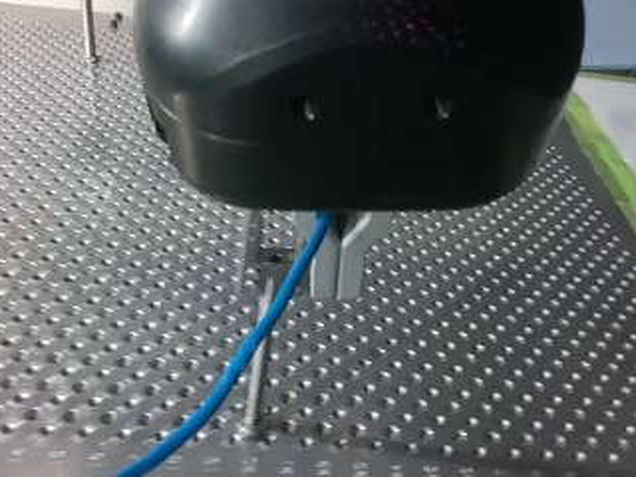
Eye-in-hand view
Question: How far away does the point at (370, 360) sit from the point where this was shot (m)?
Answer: I'd say 0.388 meters.

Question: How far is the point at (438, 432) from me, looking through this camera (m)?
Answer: Around 0.352 meters.

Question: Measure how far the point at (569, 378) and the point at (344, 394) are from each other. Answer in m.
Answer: About 0.153 meters, straight-line.

